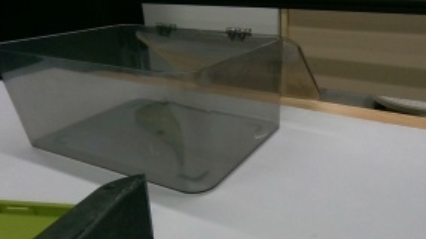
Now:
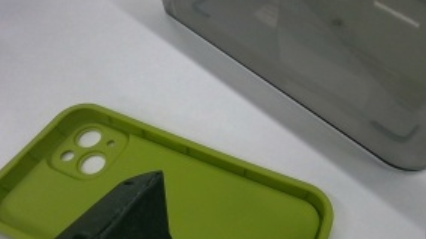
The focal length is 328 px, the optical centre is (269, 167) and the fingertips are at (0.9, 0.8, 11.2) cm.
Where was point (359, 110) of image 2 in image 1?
[169, 170]
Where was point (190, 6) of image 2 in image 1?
[52, 140]
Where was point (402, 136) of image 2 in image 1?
[196, 177]
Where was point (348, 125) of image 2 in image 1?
[160, 179]
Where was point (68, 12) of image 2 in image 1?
out of view
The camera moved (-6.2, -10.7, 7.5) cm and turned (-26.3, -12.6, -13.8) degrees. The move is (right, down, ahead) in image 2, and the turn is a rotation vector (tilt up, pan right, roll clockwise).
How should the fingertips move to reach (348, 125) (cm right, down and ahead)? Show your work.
In image 1: (160, 179)
Lens distortion: small
With the camera's turn undone = (160, 179) rotated by (26.3, 12.6, 13.8) degrees = (248, 3)
Shift in y = 3 - 125 = -122 px
Pixels from centre = 3 - 167 = -164 px
Depth = (focal length * move down - pixels from centre * move ahead) / shift = (328 * (-10.7) - (-164) * 7.5) / (-122) = (-3509.6 - (-1230)) / (-122) = -2279.6 / (-122) = 18.7 cm
Right of the camera = (x - centre x) * depth / focal length = (348 - 269) * 18.7 / 328 = 4.5 cm
Down from the camera = (y - centre y) * depth / focal length = (125 - 167) * 18.7 / 328 = -2.4 cm
Offset = (right, down, depth) - fingertips = (4.5, -2.4, 18.7) - (0.9, 0.8, 11.2) = (3.6, -3.2, 7.5) cm
Between the fingers? no
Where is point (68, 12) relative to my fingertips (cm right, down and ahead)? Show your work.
In image 1: out of view, so can't triangulate
Depth by eye ≈ 24.3 cm
Right of the camera ≈ -15.1 cm
Down from the camera ≈ -11.6 cm
Offset = (right, down, depth) - fingertips = (-15.1, -11.6, 24.3) - (0.9, 0.8, 11.2) = (-16.0, -12.4, 13.1) cm
Between the fingers? no
